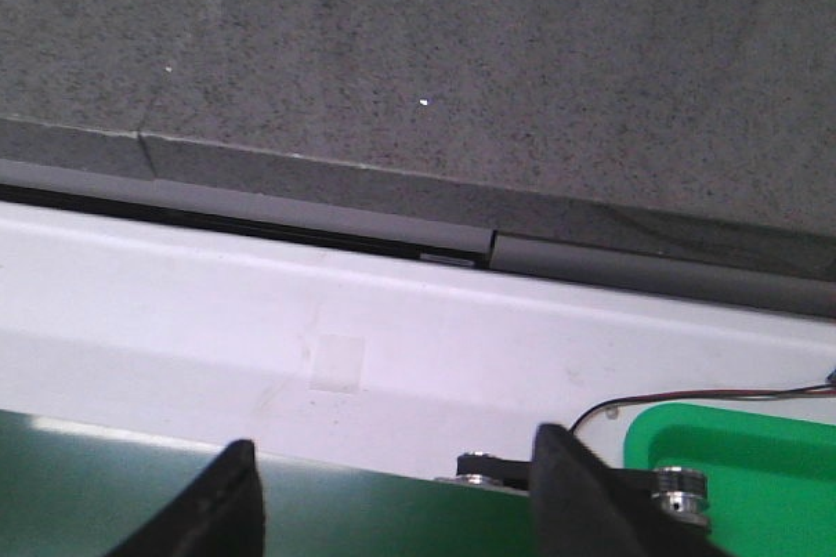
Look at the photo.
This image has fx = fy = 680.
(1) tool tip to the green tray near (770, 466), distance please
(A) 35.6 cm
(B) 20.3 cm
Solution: A
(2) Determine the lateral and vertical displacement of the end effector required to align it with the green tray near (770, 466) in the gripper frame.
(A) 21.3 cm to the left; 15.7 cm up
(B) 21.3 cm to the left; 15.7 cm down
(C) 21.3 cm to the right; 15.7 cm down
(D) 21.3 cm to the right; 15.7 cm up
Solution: C
